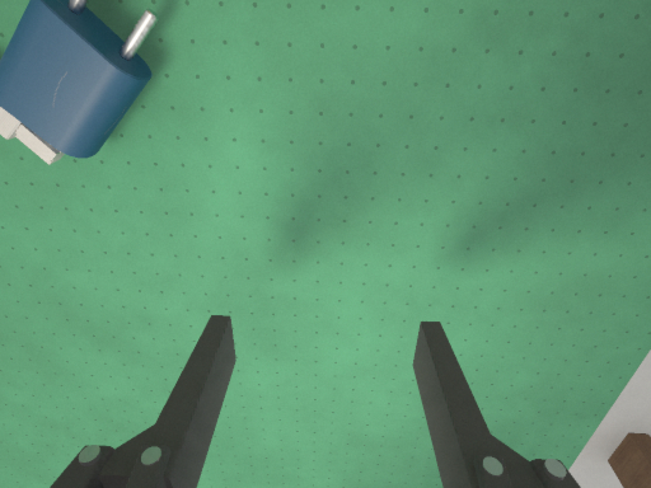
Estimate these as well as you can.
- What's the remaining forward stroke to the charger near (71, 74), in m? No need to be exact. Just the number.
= 0.02
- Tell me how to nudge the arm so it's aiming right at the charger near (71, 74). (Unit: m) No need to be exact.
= left 0.08, then up 0.10
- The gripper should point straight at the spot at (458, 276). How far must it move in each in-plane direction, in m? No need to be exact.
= right 0.07, then up 0.00
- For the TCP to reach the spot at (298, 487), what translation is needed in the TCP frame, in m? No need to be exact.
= left 0.02, then down 0.21, then forward 0.06
